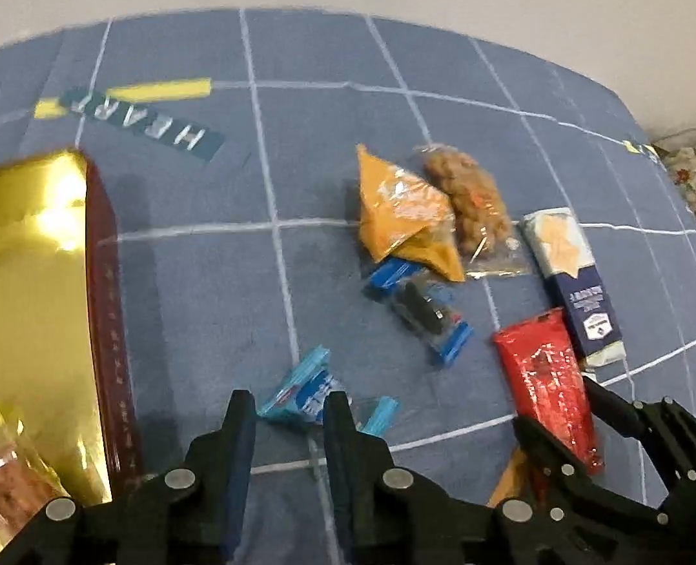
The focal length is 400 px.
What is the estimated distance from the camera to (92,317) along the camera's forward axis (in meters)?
0.125

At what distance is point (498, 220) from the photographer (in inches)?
9.39

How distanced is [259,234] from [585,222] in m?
0.270

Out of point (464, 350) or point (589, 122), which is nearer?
point (464, 350)

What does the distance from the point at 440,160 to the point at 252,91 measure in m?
0.138

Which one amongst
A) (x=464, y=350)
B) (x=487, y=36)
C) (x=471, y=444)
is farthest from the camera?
(x=487, y=36)

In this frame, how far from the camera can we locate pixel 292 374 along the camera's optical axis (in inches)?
7.24

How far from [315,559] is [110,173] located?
9.47 inches

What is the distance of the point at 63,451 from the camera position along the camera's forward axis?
0.139 meters

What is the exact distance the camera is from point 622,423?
0.610 ft

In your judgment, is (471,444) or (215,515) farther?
(471,444)

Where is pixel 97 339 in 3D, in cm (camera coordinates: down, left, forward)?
(2.1, 9.2, 12.5)

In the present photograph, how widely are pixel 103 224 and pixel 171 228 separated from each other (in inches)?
1.68

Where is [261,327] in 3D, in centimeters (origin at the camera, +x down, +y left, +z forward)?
(2.2, 4.2, 19.1)

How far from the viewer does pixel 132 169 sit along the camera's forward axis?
20.7cm

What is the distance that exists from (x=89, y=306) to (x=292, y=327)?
0.323ft

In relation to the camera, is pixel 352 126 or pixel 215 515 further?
pixel 352 126

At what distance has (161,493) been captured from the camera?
65mm

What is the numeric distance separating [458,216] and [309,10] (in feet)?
0.836

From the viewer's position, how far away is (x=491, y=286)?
0.239m

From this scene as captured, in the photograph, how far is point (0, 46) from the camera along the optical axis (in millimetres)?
222

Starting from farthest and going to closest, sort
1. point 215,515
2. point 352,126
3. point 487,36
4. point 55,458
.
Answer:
point 487,36 > point 352,126 > point 55,458 > point 215,515

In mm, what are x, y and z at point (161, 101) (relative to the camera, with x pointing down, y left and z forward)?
(-128, 124, 234)
